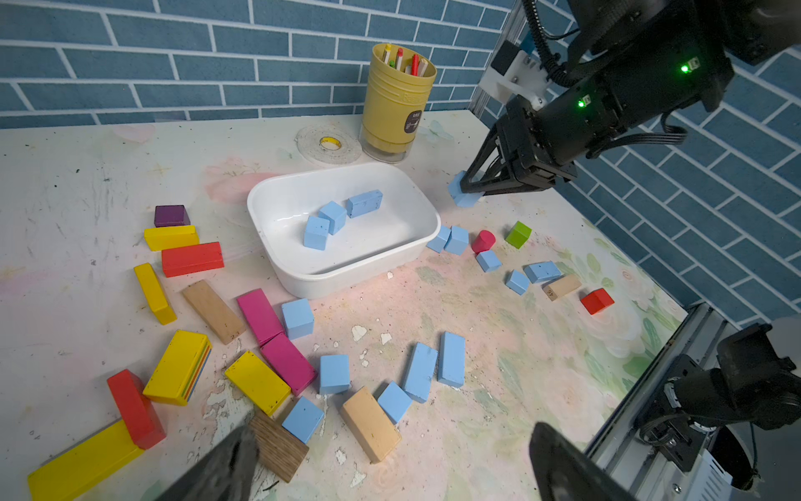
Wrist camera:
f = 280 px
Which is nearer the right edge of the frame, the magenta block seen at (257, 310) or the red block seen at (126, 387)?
the magenta block
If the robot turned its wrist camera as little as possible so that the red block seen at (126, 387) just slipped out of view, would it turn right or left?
right
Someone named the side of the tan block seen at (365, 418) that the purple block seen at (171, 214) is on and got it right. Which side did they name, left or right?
left
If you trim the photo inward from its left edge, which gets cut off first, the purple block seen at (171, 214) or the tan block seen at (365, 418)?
the purple block
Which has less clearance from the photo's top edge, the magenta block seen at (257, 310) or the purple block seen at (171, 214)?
the purple block
